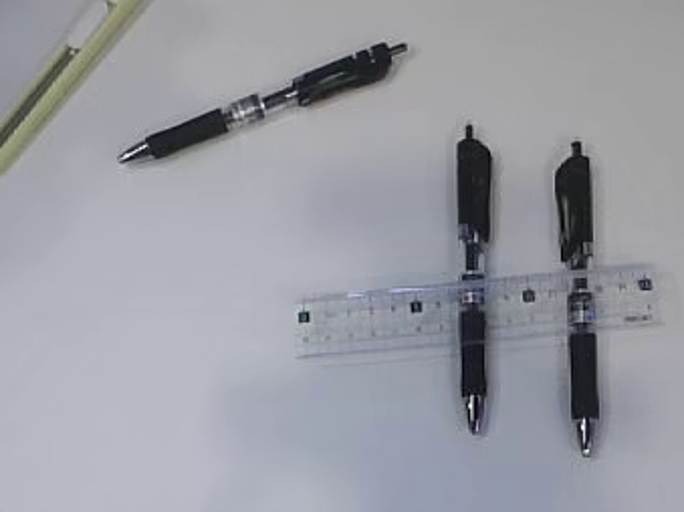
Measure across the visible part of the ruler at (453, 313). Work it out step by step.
Real size ≈ 16.2 cm
Endpoints: (297, 330), (658, 293)
Apparent size = √((658 − 297)² + (330 − 293)²) = 363 px
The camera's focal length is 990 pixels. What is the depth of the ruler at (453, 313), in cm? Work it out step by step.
Depth = focal length × real size ÷ apparent size = 990 × 16.2 ÷ 363 = 44.2 cm
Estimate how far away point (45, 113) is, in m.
0.491
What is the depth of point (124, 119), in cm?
49.1
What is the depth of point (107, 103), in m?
0.494
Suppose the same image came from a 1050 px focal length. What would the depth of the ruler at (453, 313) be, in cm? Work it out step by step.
Depth = focal length × real size ÷ apparent size = 1050 × 16.2 ÷ 363 = 46.9 cm
